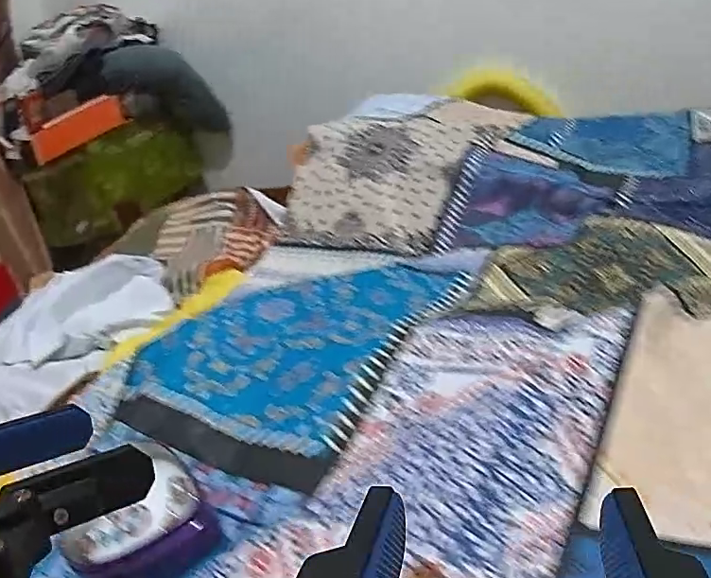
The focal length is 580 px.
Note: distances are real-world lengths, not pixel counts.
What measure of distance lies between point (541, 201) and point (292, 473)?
1.608ft

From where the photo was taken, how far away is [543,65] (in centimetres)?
138.9

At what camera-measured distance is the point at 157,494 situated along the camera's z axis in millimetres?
328

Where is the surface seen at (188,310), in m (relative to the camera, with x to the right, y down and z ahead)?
(-0.211, 0.023, 0.714)

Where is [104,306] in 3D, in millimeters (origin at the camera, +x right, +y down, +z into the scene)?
(-454, 18, 982)

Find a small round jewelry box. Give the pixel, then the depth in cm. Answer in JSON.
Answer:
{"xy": [146, 532], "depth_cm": 30.0}

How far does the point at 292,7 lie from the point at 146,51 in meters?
0.452

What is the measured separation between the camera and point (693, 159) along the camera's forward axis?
2.223ft

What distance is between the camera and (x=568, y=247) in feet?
1.691

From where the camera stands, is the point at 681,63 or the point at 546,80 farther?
the point at 546,80

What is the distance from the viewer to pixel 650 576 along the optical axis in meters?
0.074

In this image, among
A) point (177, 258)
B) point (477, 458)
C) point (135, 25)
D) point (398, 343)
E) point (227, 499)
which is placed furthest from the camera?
point (135, 25)

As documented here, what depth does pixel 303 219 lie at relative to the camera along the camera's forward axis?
75.7 cm

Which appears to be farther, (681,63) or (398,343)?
(681,63)

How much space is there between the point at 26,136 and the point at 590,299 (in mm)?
1722

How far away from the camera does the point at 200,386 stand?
430 millimetres

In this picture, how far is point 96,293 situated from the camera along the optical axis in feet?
3.369

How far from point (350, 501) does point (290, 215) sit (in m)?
0.555
